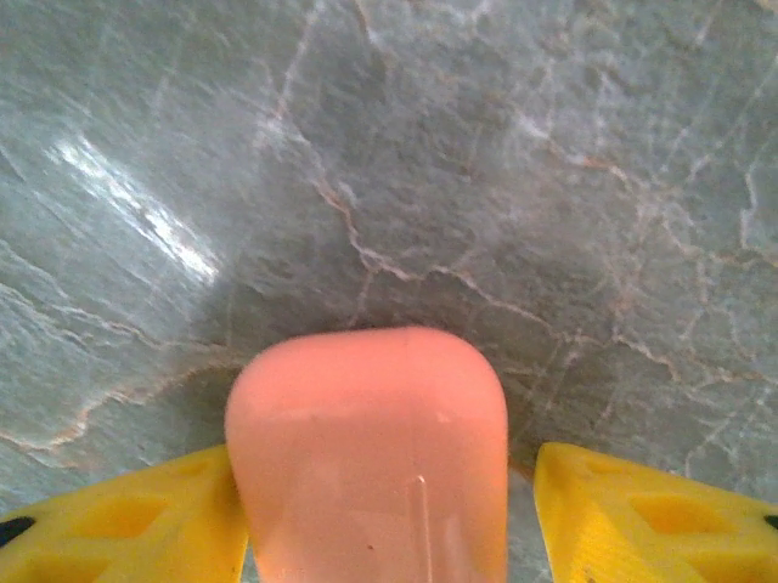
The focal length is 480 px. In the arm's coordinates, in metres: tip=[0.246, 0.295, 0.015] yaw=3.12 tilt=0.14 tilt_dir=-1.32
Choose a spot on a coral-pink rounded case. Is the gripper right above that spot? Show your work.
Coral-pink rounded case: at (371, 450)
Going straight down, the gripper lands at: (395, 466)
Offset right in the image: about -0.003 m
Offset up in the image: about 0.016 m
Image right, in the arm's axes = (cos(yaw), sin(yaw)) = (cos(3.12), sin(3.12)) = (-1.000, 0.022)
Image up, in the arm's axes = (-sin(yaw), cos(yaw)) = (-0.022, -1.000)
Move = offset right * image right + offset up * image up = -0.003 * (-1.000, 0.022) + 0.016 * (-0.022, -1.000) = (0.003, -0.016) m
Goal = tip + move = (0.246, 0.295) + (0.003, -0.016) = (0.249, 0.279) m
Distance to move = sqrt(0.003^2 + (-0.016)^2) = 0.016 m
Lined up (within 0.02 m)? 0.016 < 0.02, so yes
